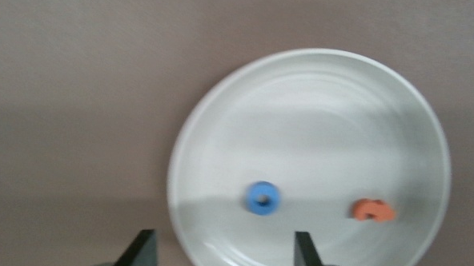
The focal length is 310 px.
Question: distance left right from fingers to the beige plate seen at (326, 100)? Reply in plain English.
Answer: Should be 0.068 metres right.

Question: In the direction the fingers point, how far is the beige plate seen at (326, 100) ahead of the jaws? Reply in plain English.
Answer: Roughly 0.070 metres ahead of the tips.

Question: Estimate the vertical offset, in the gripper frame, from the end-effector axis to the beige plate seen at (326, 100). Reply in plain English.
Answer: Jog 0.075 metres up.

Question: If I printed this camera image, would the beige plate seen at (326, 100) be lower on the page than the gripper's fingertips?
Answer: No.

